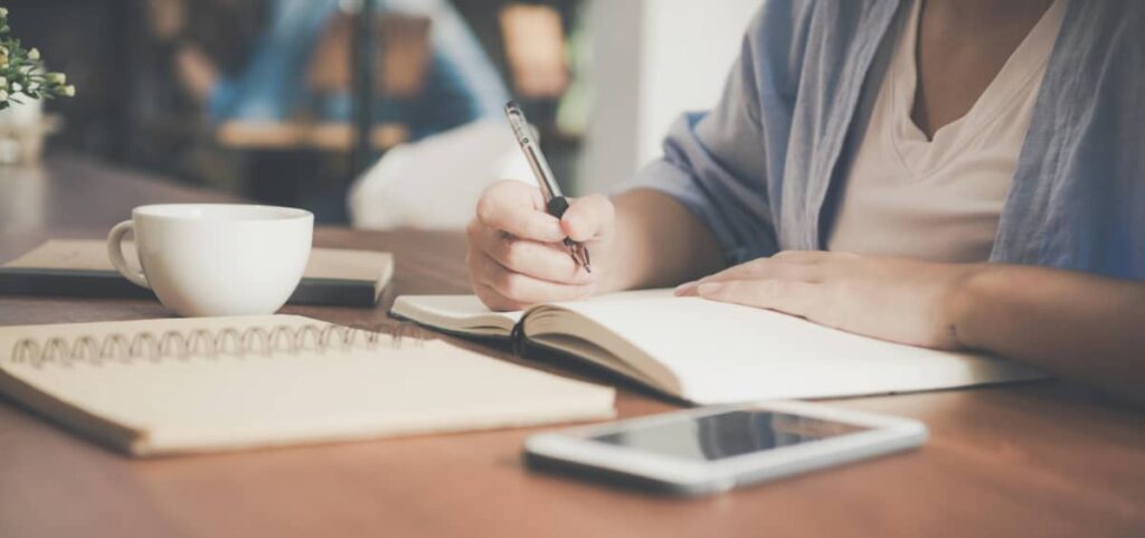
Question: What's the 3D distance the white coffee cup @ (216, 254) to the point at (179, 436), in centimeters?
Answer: Measured point to point, the white coffee cup @ (216, 254) and the point at (179, 436) are 22.9 centimeters apart.

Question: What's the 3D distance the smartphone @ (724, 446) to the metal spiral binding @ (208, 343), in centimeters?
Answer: Measured point to point, the smartphone @ (724, 446) and the metal spiral binding @ (208, 343) are 22.7 centimeters apart.

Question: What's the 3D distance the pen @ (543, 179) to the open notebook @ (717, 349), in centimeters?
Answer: Measured point to point, the pen @ (543, 179) and the open notebook @ (717, 349) are 19.6 centimeters apart.

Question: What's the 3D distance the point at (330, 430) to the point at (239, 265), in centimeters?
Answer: Measured point to point, the point at (330, 430) and the point at (239, 265) are 21.9 centimeters apart.

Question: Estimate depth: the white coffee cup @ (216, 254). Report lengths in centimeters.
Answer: The depth of the white coffee cup @ (216, 254) is 84.7 centimeters.

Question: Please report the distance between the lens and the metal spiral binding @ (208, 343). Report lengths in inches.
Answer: The metal spiral binding @ (208, 343) is at a depth of 29.4 inches.

